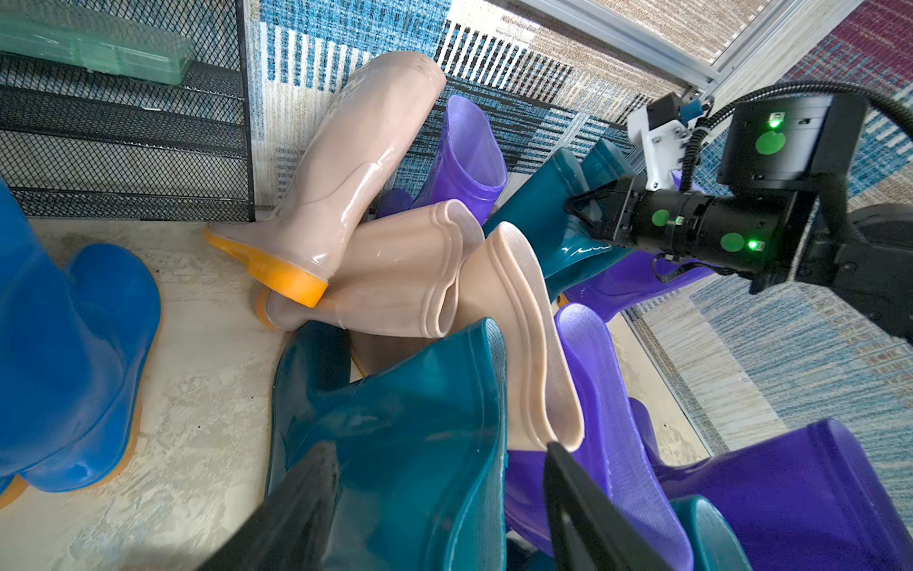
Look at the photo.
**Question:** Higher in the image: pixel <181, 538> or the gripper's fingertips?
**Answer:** the gripper's fingertips

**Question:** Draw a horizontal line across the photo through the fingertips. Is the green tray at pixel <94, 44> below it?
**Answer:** no

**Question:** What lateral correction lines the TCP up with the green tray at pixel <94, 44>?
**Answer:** 222 millimeters left

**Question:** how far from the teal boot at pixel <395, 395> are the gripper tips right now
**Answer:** 176 millimeters

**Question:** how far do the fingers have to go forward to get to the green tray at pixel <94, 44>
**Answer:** 183 millimeters

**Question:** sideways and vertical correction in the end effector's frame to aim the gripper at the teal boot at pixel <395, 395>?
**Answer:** 38 millimeters left, then 112 millimeters down

